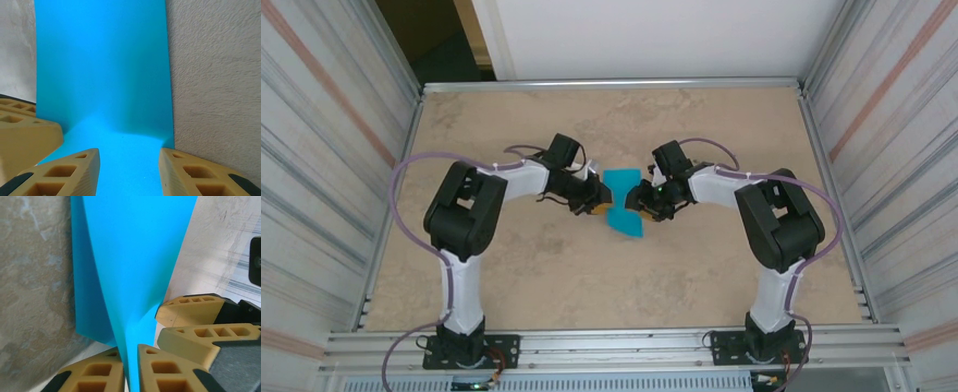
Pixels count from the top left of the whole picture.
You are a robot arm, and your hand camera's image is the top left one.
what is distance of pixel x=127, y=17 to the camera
Approx. 7.5 cm

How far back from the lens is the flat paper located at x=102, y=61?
Approx. 9.3 cm

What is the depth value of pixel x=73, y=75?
Approx. 10.9 cm

